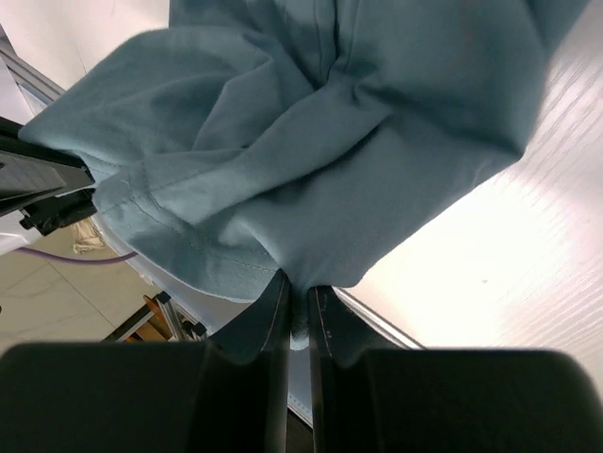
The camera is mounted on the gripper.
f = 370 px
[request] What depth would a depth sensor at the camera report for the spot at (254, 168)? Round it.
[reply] approx. 15 centimeters
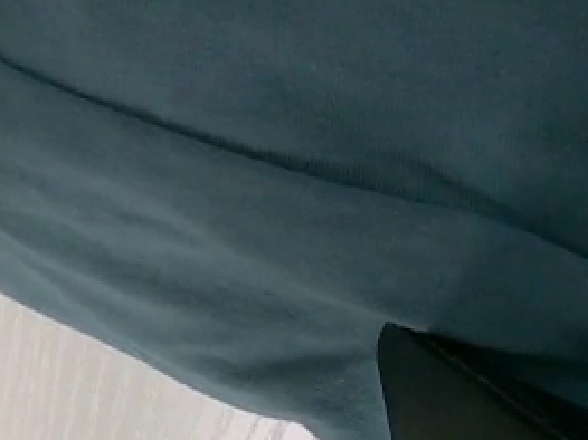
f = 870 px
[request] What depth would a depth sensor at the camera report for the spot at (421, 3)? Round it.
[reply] approx. 11 centimeters
